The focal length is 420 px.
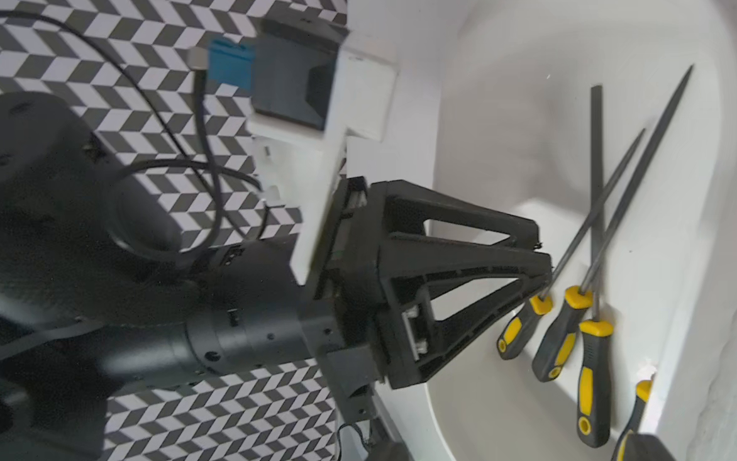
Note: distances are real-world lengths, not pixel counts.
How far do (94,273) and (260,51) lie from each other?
9.1 cm

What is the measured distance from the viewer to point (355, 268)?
0.160 meters

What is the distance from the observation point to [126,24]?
545 millimetres

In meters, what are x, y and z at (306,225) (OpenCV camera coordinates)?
(-0.020, -0.002, 0.159)

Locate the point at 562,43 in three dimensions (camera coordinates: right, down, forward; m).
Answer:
(0.106, -0.095, 0.209)

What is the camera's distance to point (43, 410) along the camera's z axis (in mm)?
188

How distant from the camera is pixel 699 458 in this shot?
162 mm

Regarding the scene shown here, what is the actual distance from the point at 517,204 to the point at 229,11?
0.468 meters

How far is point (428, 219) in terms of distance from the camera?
0.210m

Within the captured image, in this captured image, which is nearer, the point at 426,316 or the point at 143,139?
the point at 426,316

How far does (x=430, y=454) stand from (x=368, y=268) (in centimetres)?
34.1

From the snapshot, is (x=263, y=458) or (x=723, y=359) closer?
(x=723, y=359)

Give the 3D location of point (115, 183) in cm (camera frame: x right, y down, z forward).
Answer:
(-8.8, -1.7, 17.8)

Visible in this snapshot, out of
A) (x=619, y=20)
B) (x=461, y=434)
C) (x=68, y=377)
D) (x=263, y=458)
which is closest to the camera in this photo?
(x=619, y=20)

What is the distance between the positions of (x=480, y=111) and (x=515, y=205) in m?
0.062

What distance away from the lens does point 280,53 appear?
138mm

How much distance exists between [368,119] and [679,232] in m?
0.141

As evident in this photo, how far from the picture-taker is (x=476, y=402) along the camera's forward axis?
26.1 cm

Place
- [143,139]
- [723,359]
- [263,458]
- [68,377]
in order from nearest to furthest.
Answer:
1. [723,359]
2. [68,377]
3. [143,139]
4. [263,458]

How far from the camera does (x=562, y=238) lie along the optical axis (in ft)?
0.739

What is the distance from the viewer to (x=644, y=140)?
172mm

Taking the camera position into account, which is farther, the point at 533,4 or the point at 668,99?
the point at 533,4

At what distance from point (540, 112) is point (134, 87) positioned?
502 millimetres
